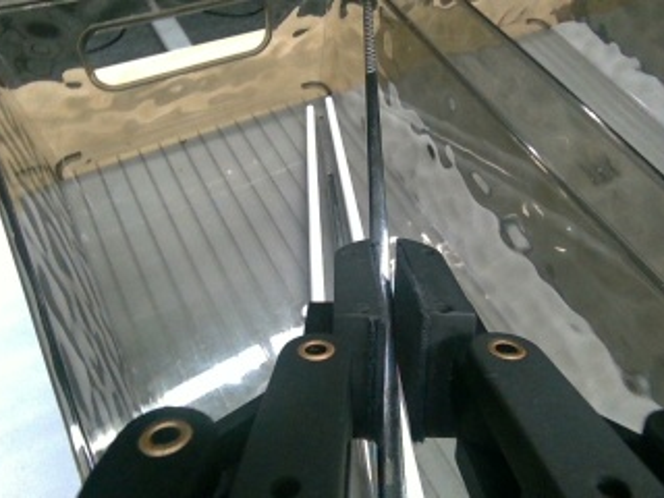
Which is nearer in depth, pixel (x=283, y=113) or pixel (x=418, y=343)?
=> Pixel (x=418, y=343)
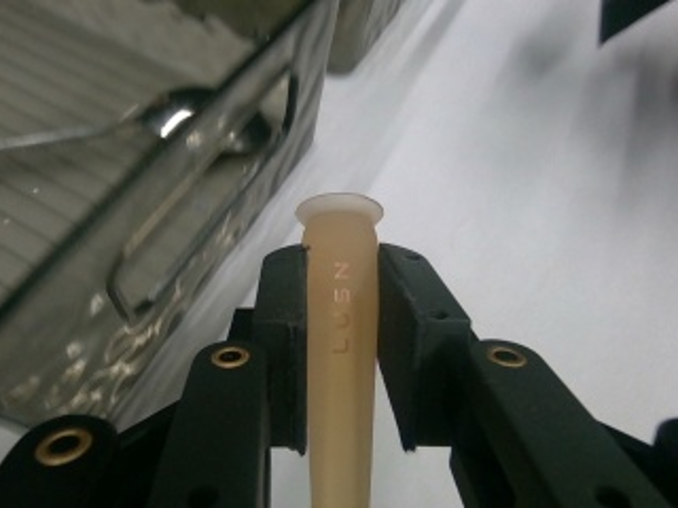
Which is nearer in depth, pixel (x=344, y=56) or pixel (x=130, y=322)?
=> Pixel (x=130, y=322)
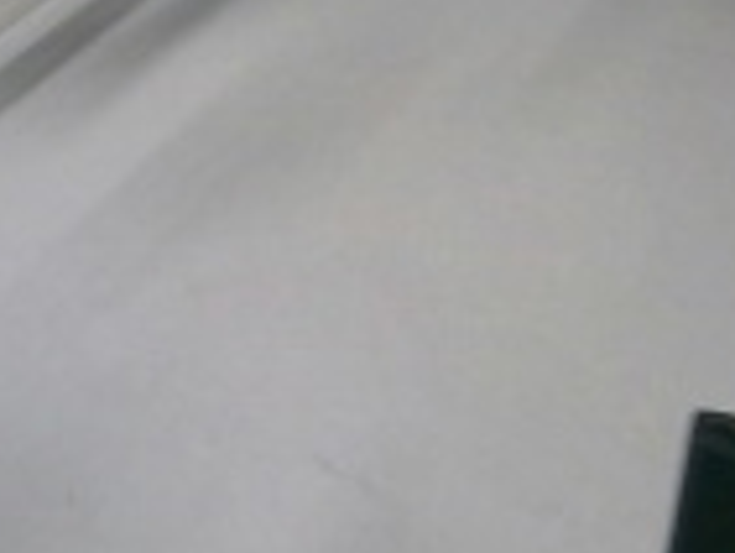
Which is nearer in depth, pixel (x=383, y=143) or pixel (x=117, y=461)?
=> Pixel (x=117, y=461)
